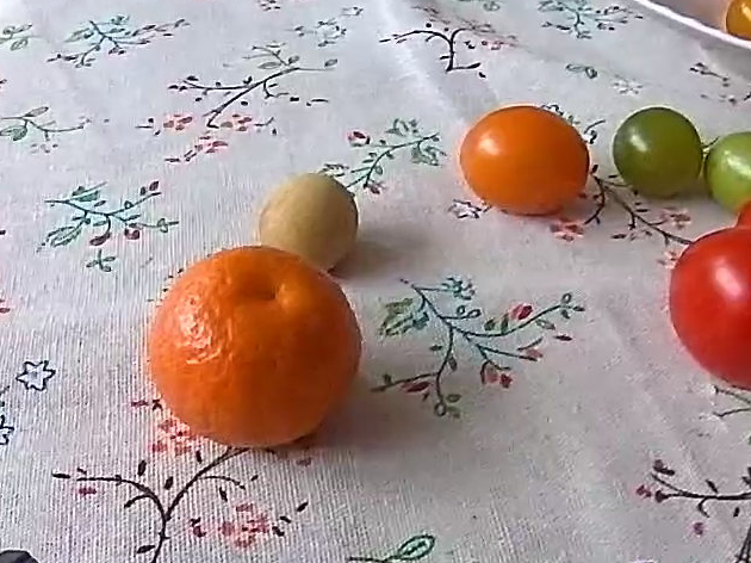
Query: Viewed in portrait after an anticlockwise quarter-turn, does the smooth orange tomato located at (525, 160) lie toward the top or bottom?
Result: Top.
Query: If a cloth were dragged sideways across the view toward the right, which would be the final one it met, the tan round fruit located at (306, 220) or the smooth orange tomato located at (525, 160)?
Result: The smooth orange tomato.
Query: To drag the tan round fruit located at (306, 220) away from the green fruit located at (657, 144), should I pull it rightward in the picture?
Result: No.
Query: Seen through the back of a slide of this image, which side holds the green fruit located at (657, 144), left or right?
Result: Left.
